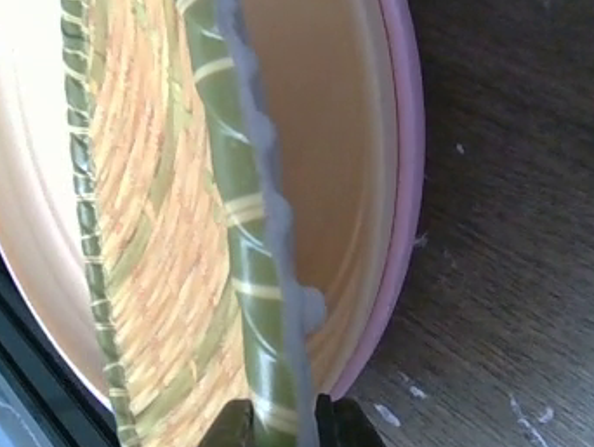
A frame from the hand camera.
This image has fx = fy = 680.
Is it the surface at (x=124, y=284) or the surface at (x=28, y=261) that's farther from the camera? The surface at (x=28, y=261).
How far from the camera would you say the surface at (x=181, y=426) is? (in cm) 18.1 cm.
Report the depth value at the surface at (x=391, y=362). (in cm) 18.2 cm.
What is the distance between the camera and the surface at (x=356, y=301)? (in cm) 14.6 cm.
